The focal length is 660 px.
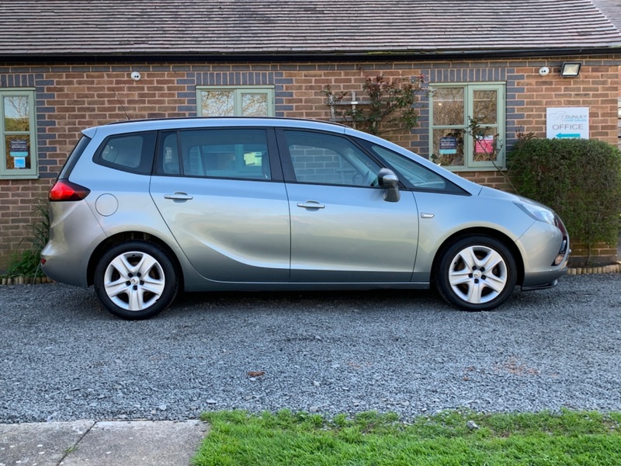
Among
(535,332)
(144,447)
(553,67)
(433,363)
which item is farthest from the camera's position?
(553,67)

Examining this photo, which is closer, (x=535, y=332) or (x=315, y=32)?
(x=535, y=332)

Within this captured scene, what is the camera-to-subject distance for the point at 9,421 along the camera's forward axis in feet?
11.5

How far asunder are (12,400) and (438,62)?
23.3 feet

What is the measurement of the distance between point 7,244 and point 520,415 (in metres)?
7.59

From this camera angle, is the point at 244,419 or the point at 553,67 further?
the point at 553,67

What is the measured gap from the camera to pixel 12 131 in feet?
29.4

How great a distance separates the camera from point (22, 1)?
33.7ft

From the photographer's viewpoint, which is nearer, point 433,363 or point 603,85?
point 433,363

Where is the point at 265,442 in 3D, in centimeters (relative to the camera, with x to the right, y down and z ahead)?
(-21, 98, 311)

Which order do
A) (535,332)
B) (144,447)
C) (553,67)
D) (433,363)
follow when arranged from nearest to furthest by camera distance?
(144,447) → (433,363) → (535,332) → (553,67)

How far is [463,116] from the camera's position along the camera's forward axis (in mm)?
9195

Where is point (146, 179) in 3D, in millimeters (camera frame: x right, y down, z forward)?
(-1444, -468, 5812)

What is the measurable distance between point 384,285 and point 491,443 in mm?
2917

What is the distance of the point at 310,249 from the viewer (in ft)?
19.0

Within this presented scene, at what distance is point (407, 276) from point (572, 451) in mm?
3006

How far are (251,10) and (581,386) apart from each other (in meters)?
7.96

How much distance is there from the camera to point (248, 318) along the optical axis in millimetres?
5840

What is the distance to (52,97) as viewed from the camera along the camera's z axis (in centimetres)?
889

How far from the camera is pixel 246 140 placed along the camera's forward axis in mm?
6027

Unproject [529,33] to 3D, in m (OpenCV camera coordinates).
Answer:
(3.12, -2.84, 9.40)

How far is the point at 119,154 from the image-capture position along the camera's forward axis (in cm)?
591

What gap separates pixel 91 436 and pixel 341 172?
340cm
